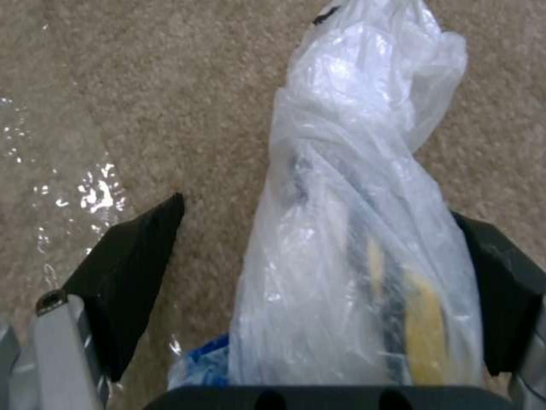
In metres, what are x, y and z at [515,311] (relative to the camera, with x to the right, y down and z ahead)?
(0.066, 0.022, 0.076)

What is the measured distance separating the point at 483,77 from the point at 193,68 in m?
0.152

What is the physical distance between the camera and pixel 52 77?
0.443ft

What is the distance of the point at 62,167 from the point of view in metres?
0.122

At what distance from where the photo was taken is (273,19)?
0.496ft

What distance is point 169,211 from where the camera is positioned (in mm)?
109

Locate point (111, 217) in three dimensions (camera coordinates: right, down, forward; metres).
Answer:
(-0.069, 0.004, 0.117)

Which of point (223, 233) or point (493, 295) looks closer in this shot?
point (493, 295)

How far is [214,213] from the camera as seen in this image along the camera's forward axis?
12.0cm

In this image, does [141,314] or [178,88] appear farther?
[178,88]

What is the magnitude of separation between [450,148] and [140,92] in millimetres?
151

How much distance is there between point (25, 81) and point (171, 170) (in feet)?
0.270

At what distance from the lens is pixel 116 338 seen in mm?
73

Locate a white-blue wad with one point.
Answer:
(353, 228)

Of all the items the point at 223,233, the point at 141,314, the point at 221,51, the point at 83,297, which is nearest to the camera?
the point at 83,297

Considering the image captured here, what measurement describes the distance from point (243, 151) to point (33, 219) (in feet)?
0.295

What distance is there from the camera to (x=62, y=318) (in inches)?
2.44

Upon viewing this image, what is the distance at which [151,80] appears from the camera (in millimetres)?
137
